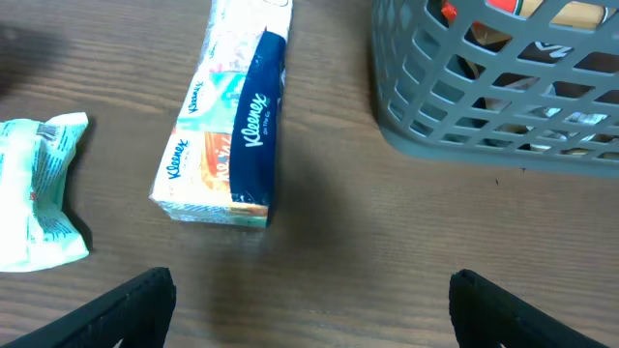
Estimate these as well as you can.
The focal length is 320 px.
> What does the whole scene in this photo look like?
Two small packets, one of them a pack of Kleenex, lie on a brown wood-grain surface. A perforated plastic basket holding assorted items stands at the upper right. Two dark gripper fingers reach in from the bottom corners.
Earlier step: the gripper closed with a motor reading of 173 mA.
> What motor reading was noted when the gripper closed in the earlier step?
The motor reading was 173 mA.
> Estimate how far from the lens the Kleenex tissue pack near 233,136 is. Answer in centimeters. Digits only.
21.5
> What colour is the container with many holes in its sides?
It is a greyish blue.
